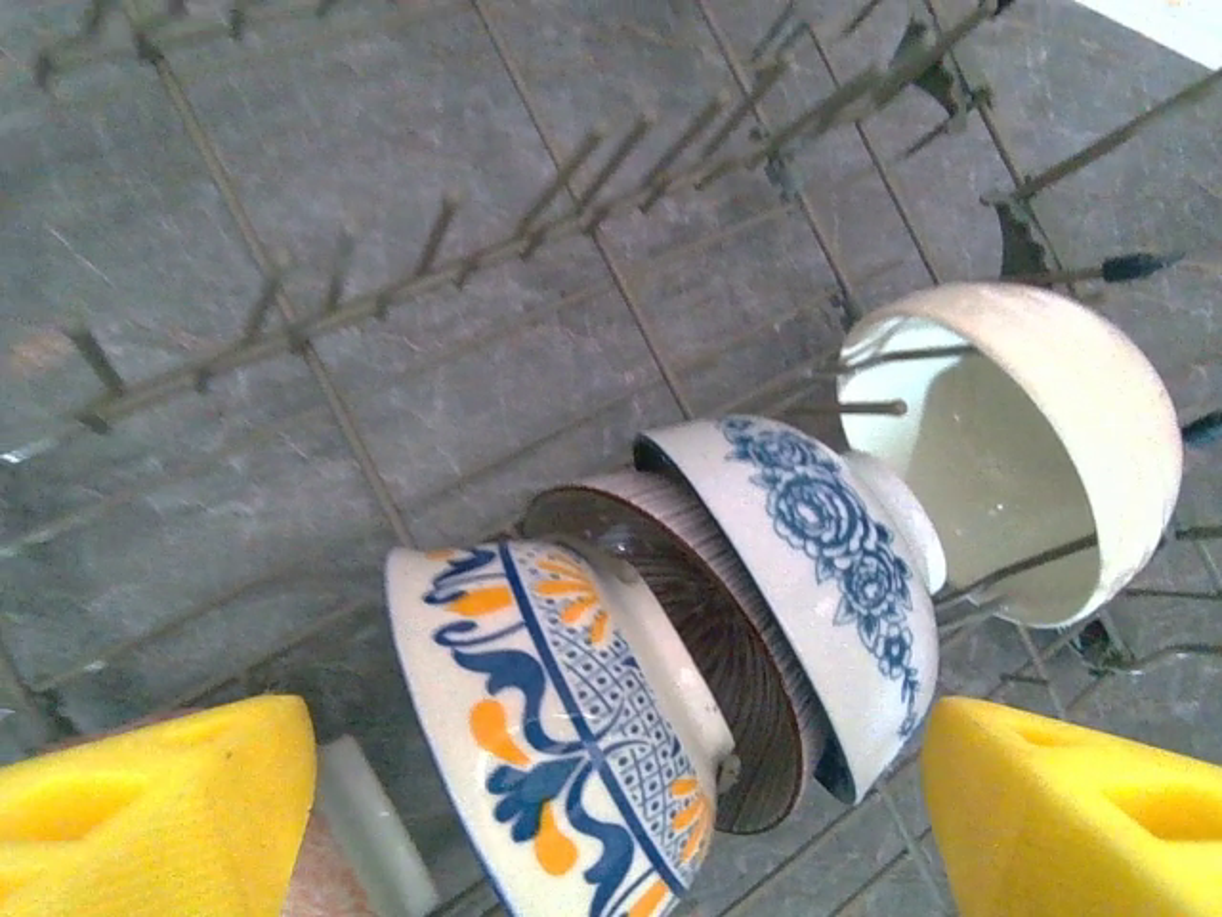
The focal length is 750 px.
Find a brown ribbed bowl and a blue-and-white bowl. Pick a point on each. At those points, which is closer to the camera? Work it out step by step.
Brown ribbed bowl: at (642, 516), depth: about 18.3 cm
Blue-and-white bowl: at (579, 734), depth: about 14.5 cm
Comparison: 14.5 < 18.3
Closer: blue-and-white bowl
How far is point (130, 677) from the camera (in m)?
0.238
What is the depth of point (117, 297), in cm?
25.4
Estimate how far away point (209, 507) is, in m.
0.253
